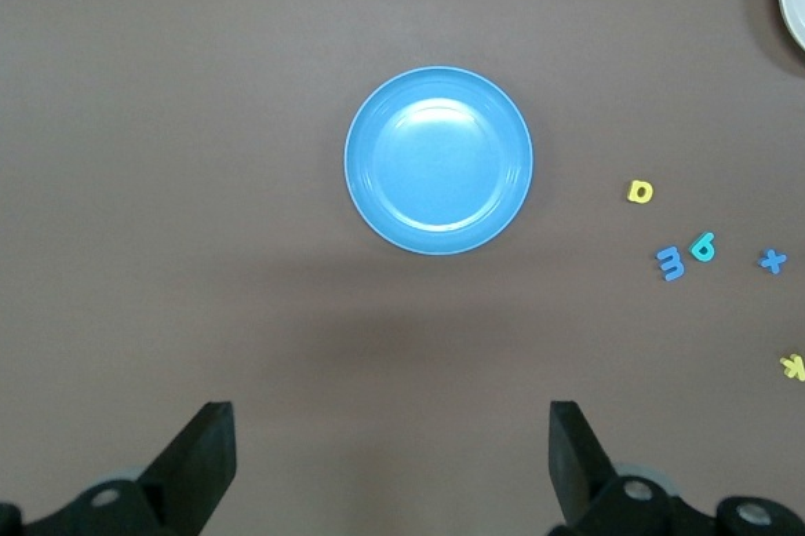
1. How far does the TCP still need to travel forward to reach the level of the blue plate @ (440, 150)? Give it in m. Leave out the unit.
0.420
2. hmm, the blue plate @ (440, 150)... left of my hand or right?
right
